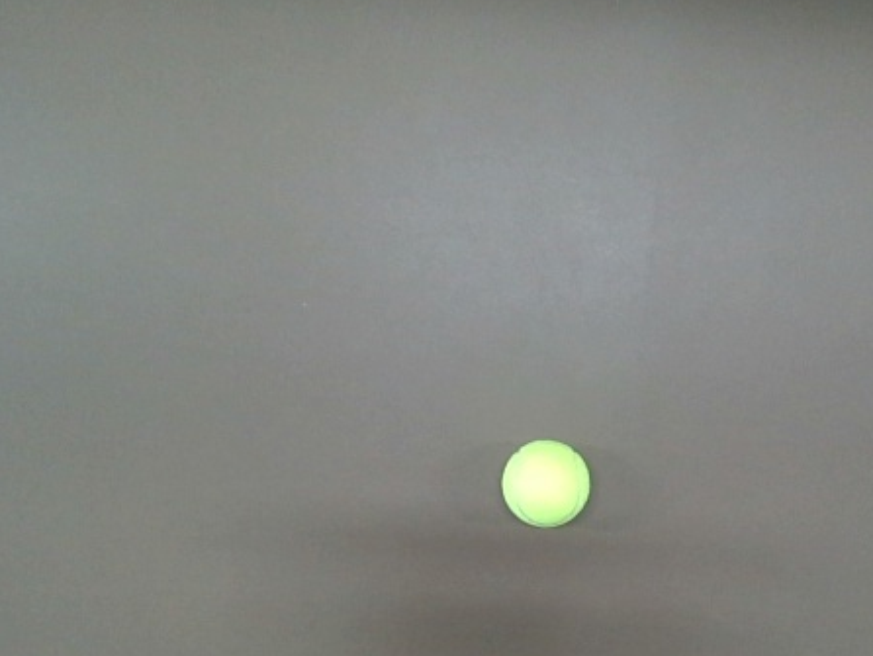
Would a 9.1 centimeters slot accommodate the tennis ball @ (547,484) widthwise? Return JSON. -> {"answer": true}
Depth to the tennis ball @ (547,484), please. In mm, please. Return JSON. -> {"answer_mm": 557}
